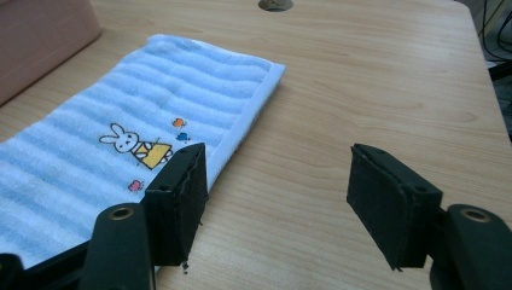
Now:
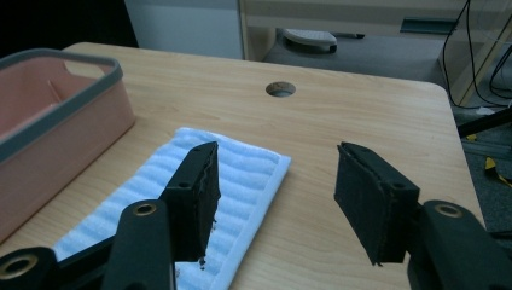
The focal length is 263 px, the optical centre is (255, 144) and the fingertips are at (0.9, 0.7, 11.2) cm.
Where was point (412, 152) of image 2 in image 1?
[427, 69]
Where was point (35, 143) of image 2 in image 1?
out of view
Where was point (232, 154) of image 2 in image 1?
[215, 62]
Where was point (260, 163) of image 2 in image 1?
[247, 71]
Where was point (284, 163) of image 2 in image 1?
[276, 71]
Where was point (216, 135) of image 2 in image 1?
[196, 42]
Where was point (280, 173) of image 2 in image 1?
[272, 80]
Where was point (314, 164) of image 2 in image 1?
[312, 79]
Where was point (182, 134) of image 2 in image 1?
[156, 41]
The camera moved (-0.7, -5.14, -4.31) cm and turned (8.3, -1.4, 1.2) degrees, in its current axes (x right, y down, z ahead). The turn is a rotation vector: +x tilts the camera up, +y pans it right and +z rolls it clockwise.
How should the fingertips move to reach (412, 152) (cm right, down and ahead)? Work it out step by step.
Match in image 1: (427, 69)
Lens distortion: small
Corrected for the turn = (427, 69) rotated by (-8.3, 1.4, -1.2) degrees = (430, 104)
Shift in y = 104 - 152 = -48 px
Pixels from centre = 104 - 144 = -40 px
Depth = (focal length * move down - pixels from centre * move ahead) / shift = (263 * (-5.14) - (-40) * (-4.31)) / (-48) = (-1351.82 - 172.4) / (-48) = -1524.22 / (-48) = 31.8 cm
Right of the camera = (x - centre x) * depth / focal length = (412 - 255) * 31.8 / 263 = 19.0 cm
Down from the camera = (y - centre y) * depth / focal length = (152 - 144) * 31.8 / 263 = 1.0 cm
From the fingertips = (right, down, depth) - fingertips = (19.0, 1.0, 31.8) - (0.9, 0.7, 11.2) = (18.1, 0.3, 20.6) cm
Between the fingers? no
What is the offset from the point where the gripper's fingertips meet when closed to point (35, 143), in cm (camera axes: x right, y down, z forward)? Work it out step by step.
Match in image 1: out of view, so can't triangulate
Depth by eye ~ 25.4 cm
Right of the camera ~ -21.4 cm
Down from the camera ~ -0.1 cm
From the fingertips = (right, down, depth) - fingertips = (-21.4, -0.1, 25.4) - (0.9, 0.7, 11.2) = (-22.3, -0.8, 14.2) cm
Between the fingers? no
